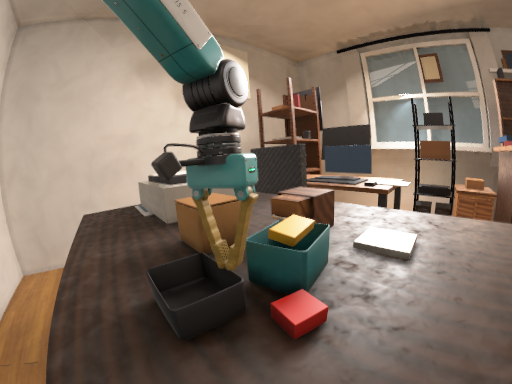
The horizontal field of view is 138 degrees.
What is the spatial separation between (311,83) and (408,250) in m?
4.207

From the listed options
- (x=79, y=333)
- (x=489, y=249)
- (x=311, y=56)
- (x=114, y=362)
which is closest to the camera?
(x=114, y=362)

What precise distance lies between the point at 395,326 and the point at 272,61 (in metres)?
4.174

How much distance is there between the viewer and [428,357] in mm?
138

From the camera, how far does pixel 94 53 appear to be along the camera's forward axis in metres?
1.605

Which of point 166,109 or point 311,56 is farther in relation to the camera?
point 311,56

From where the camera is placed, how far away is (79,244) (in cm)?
55.5

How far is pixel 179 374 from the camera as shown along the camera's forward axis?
0.566 feet

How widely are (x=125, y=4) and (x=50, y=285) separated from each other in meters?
2.449

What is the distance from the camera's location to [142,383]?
0.148m

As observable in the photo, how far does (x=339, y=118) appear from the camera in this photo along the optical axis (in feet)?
11.569

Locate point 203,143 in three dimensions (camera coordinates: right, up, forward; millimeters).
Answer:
(-69, 64, 268)

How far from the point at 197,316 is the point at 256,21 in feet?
11.058

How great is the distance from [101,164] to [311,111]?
2.685 meters

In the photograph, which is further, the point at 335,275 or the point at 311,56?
the point at 311,56

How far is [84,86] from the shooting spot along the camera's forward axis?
1.629 m

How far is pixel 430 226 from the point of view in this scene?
20.58 inches

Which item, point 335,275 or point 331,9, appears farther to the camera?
point 331,9

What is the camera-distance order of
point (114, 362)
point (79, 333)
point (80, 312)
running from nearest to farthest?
1. point (114, 362)
2. point (79, 333)
3. point (80, 312)

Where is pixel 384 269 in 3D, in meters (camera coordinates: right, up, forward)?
(0.265, -0.160, 0.362)

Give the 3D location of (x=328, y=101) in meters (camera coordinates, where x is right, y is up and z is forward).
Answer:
(1.376, 1.717, 3.618)

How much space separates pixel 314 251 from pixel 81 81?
109.13 inches

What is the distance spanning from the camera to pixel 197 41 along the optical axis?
19.6 cm
